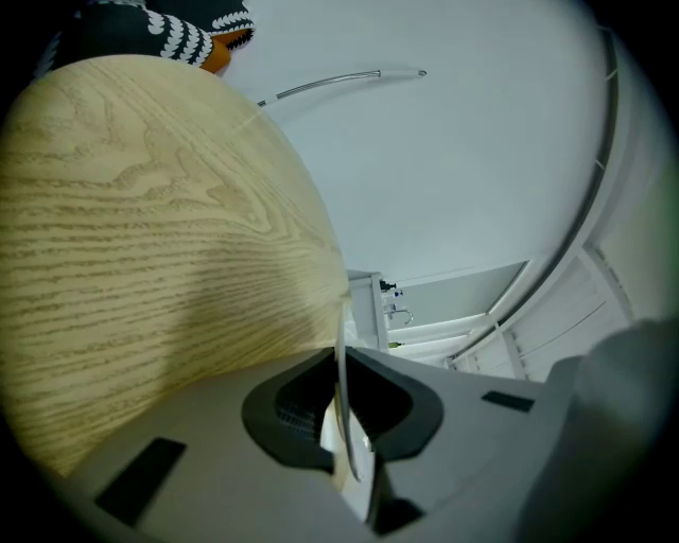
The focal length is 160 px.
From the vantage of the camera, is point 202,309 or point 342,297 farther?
point 342,297

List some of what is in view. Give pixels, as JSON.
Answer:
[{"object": "table", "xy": [139, 211]}]

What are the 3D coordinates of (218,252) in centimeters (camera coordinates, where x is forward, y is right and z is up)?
(8.5, -7.5, 1.1)

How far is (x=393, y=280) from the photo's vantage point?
1.112 m

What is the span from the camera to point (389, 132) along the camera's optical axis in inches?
18.24

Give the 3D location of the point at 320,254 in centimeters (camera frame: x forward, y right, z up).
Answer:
(28.9, -3.3, 3.0)

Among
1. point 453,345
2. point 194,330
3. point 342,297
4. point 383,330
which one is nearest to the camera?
point 194,330

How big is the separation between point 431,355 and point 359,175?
4181mm

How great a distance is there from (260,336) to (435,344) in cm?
361.9

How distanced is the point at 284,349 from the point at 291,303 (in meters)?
0.046

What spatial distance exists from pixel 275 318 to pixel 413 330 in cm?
256.5

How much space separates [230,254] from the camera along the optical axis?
95 mm

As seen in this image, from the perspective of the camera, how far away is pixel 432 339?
2.626 meters

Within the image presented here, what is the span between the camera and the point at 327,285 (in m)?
0.285

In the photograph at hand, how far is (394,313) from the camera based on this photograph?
130.7 centimetres

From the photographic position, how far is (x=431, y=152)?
1.636 feet

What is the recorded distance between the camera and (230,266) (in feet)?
0.308

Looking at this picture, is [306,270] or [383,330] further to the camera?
[383,330]
